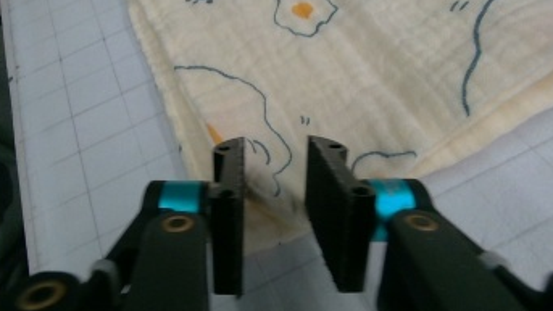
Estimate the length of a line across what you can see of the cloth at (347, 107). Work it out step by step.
Real size ≈ 13.7 cm
Endpoints: (166, 107), (550, 107)
Size in the image = 550 − 166 = 384 px
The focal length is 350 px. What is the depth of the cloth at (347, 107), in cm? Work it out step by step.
Depth = focal length × real size ÷ size in the image = 350 × 13.7 ÷ 384 = 12.5 cm
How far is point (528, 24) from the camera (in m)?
0.133
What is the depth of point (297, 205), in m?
0.110
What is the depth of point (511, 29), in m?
0.133
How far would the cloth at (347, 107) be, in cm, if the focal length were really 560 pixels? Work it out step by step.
Depth = focal length × real size ÷ size in the image = 560 × 13.7 ÷ 384 = 20.0 cm
